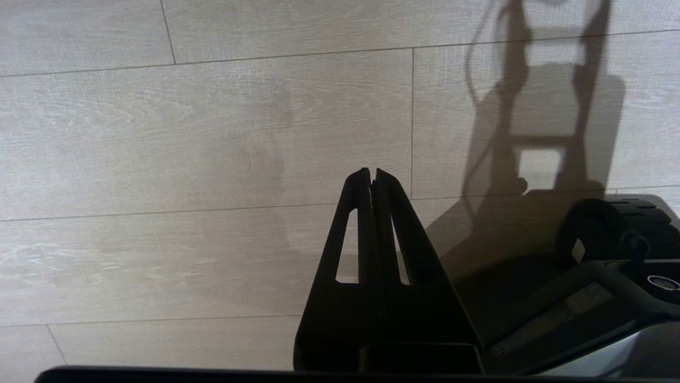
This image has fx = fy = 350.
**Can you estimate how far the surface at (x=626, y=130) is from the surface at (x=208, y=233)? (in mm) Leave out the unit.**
584

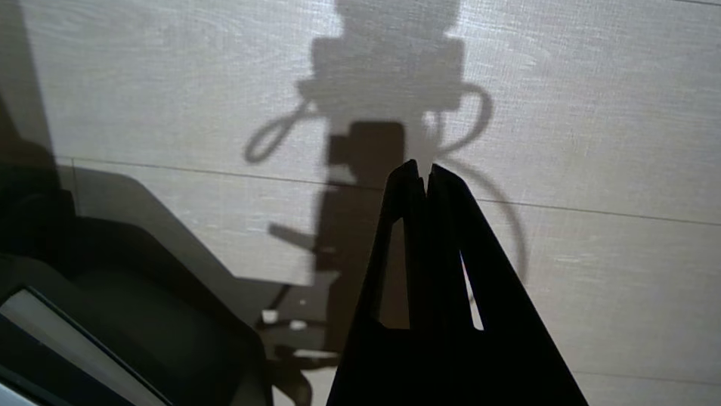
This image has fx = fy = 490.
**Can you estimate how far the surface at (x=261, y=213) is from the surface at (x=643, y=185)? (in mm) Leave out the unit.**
373

